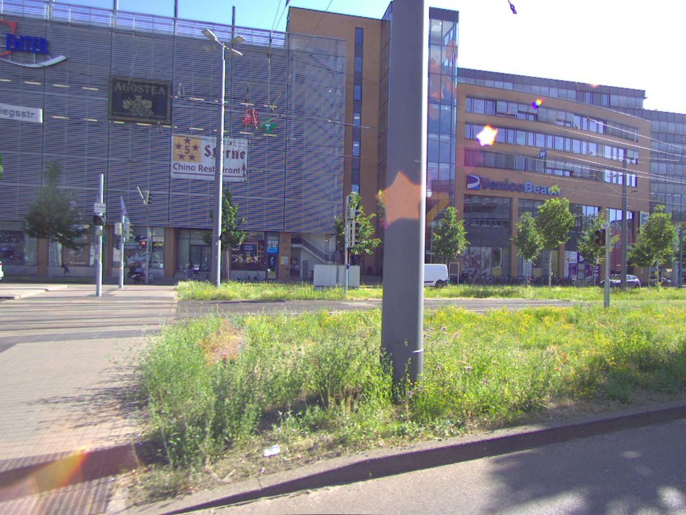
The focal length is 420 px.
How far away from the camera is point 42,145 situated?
36682 mm

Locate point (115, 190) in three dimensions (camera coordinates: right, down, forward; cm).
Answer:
(-2079, -590, 3818)

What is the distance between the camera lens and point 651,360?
19.0 ft

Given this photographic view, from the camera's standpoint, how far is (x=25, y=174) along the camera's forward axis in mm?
36403

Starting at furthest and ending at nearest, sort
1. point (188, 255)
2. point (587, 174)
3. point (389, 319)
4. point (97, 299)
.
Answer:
1. point (587, 174)
2. point (188, 255)
3. point (97, 299)
4. point (389, 319)

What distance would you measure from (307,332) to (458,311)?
16.1 feet

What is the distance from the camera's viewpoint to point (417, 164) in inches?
176

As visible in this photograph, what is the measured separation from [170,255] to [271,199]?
10.8 m

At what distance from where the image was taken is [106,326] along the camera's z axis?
815cm

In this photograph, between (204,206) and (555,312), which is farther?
(204,206)

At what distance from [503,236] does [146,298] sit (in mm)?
47537

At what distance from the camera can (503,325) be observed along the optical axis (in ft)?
31.1

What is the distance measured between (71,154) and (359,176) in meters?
28.6

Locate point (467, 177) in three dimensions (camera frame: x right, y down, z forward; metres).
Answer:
(15.15, -9.27, 51.72)

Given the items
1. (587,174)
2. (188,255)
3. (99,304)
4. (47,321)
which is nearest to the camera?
(47,321)

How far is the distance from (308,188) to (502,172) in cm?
2636

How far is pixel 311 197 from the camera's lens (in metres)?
41.7

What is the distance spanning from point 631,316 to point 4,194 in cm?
4496

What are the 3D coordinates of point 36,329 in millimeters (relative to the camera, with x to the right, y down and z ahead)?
(-5732, 1299, 7742)

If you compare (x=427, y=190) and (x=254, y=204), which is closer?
(x=254, y=204)

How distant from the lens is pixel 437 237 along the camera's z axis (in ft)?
124

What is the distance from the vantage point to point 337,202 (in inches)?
1904

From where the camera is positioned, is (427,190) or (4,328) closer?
(4,328)
